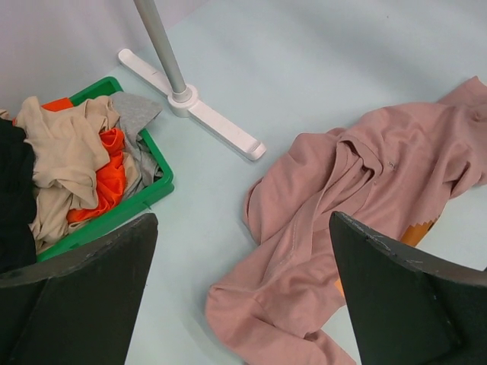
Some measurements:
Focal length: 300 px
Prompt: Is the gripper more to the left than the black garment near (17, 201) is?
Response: No

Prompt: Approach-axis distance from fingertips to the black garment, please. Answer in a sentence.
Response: Moving straight along its axis, the tool tip reaches the level of the black garment after 14.0 cm.

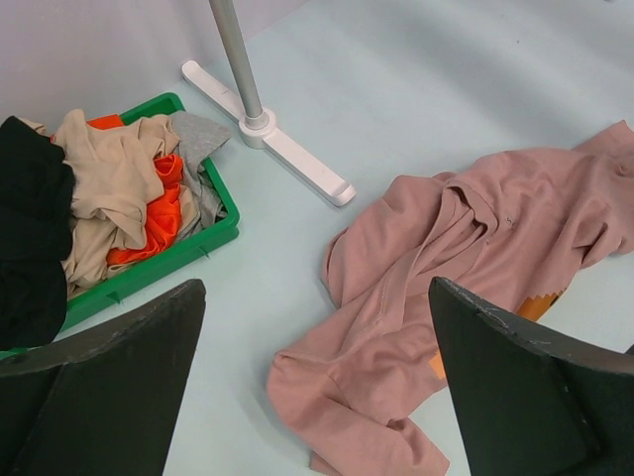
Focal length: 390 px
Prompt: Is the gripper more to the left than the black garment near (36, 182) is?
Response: No

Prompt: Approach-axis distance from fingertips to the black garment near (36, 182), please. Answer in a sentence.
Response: Moving straight along its axis, the tool tip reaches the level of the black garment near (36, 182) after 24.5 cm.

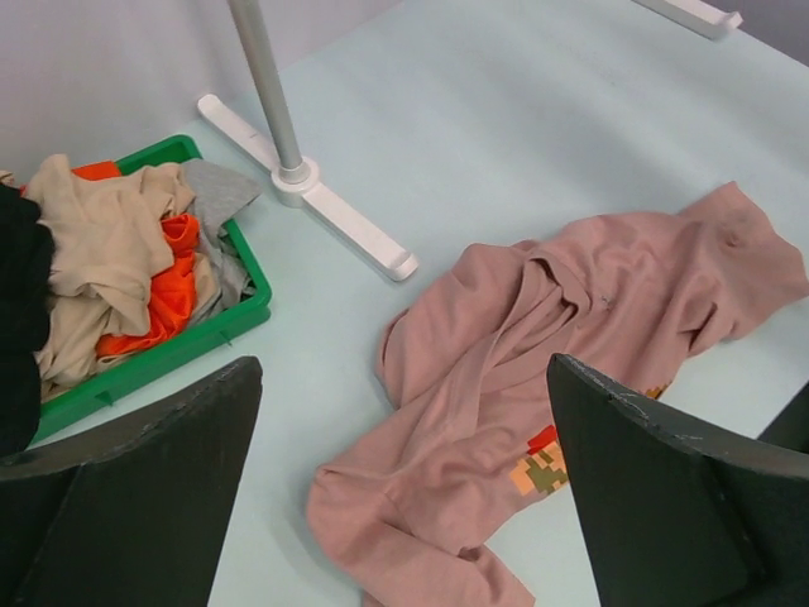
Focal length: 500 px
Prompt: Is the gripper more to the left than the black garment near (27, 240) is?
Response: No

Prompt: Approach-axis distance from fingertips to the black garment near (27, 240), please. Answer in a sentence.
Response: Moving straight along its axis, the tool tip reaches the level of the black garment near (27, 240) after 23.6 cm.

